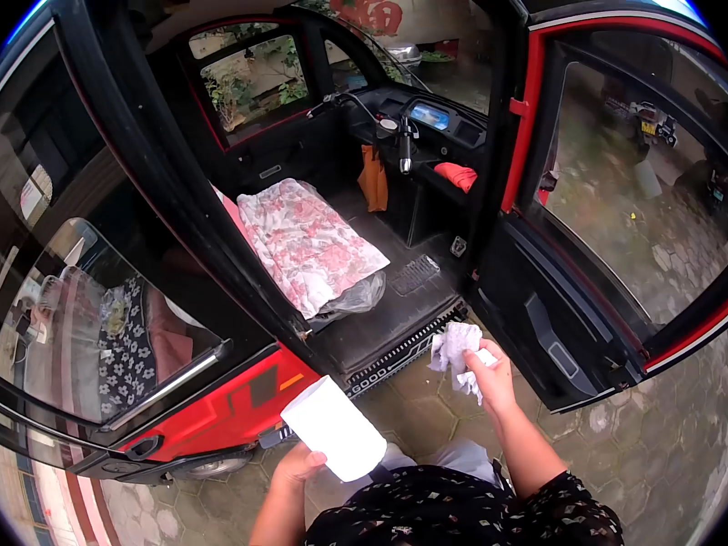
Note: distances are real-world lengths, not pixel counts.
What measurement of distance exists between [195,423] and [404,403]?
0.94 metres

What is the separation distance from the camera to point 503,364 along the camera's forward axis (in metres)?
0.36

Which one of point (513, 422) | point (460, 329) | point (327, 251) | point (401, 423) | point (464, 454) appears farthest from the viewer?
point (401, 423)

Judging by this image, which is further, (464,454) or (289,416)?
(464,454)

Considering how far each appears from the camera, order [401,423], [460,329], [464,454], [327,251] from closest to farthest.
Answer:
[460,329], [464,454], [327,251], [401,423]

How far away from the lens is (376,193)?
3.882 ft

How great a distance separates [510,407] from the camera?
12.67 inches

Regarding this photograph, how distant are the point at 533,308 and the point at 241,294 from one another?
2.238ft

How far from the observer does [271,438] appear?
871 mm

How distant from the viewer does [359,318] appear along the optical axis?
1145 millimetres

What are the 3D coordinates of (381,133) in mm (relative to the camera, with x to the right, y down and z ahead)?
(66, -530, 967)

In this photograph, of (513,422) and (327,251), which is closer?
(513,422)

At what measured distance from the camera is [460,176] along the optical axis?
86.9 centimetres

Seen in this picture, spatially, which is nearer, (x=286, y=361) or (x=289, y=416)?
(x=289, y=416)

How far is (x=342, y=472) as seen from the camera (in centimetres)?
29.6

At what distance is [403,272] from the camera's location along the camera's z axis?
4.074 feet

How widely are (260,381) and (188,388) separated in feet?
0.56

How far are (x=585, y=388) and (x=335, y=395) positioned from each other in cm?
67.6

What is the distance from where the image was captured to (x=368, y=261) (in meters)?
0.89

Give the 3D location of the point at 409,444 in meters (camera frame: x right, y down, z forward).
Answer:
(0.208, 0.769, 1.076)

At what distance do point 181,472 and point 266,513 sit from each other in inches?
36.86

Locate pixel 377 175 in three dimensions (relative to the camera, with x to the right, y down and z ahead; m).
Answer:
(0.054, -0.394, 1.087)

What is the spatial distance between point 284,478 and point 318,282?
0.62 meters
